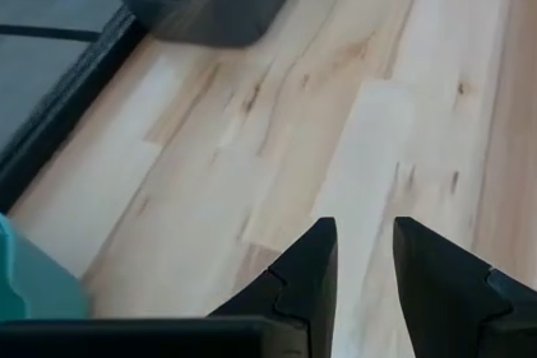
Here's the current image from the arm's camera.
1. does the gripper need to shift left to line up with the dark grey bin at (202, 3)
yes
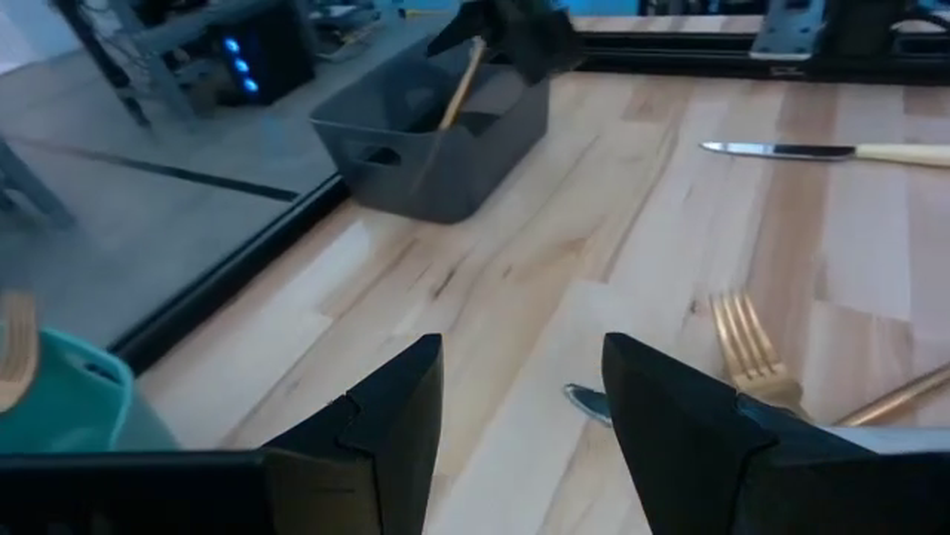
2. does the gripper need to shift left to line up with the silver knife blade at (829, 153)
no
